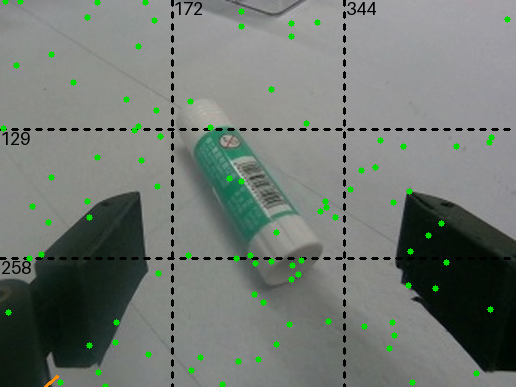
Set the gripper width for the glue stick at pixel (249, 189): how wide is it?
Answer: 2.3 centimetres
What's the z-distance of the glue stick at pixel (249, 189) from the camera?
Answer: 13.9 centimetres
